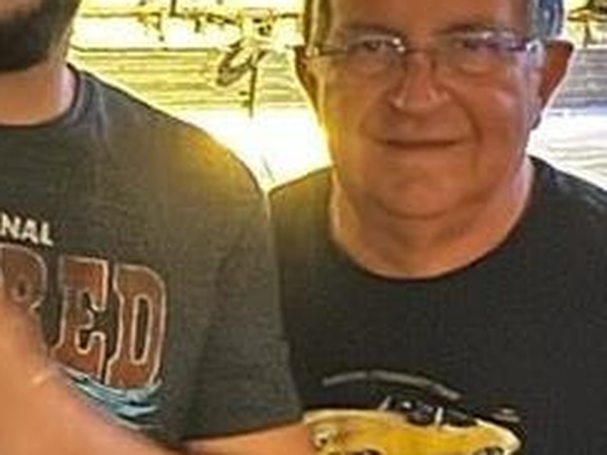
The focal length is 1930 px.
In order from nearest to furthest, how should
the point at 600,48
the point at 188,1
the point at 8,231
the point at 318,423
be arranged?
the point at 8,231
the point at 318,423
the point at 188,1
the point at 600,48

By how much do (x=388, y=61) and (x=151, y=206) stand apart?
0.24 metres

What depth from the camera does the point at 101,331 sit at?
3.55 feet

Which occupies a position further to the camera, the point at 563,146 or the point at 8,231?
the point at 563,146

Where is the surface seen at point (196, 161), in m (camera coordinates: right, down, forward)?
(-0.06, -0.04, 1.14)

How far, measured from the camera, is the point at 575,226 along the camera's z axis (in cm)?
133

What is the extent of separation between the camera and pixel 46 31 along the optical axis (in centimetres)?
108

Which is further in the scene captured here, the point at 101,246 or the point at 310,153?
the point at 310,153

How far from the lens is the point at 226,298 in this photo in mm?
1124

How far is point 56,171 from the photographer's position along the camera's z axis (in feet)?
3.56

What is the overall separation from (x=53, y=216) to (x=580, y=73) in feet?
17.6

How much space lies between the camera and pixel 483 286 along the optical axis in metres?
1.31

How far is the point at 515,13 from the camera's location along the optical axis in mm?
1280

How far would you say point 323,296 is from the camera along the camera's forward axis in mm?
1316

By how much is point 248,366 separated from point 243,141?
4.27 m

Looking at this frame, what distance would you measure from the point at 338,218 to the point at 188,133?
8.5 inches

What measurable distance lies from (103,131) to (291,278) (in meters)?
0.26

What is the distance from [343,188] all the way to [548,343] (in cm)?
17

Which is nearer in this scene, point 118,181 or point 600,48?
point 118,181

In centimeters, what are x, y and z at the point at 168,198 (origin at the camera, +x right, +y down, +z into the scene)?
(-8, -2, 111)

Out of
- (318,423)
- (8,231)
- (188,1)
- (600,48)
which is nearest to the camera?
(8,231)

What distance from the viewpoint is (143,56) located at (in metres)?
5.07

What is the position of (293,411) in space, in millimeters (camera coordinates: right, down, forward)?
(-6, 106, 1121)
